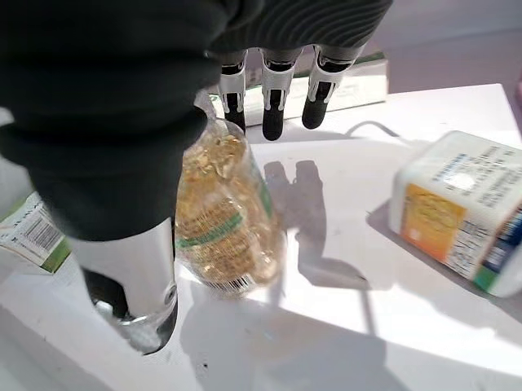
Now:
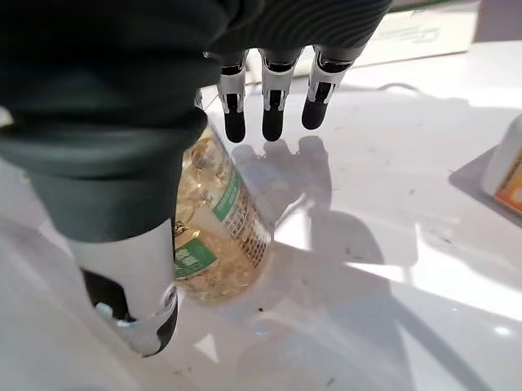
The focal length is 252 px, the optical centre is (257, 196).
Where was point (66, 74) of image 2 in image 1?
on the gripper
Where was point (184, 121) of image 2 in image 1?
on the gripper
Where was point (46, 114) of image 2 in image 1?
on the gripper
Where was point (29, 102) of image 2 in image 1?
on the gripper
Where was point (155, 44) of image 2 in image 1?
on the gripper
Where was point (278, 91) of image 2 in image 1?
on the gripper
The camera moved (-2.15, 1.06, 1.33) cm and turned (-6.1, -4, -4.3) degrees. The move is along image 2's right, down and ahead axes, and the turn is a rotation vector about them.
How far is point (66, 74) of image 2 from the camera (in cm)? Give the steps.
Match in image 1: it moves with the camera, so can't triangulate
Depth by eye ≈ 3.9 cm
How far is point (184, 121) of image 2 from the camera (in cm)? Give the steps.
Match in image 1: it moves with the camera, so can't triangulate
Depth by eye ≈ 5.2 cm
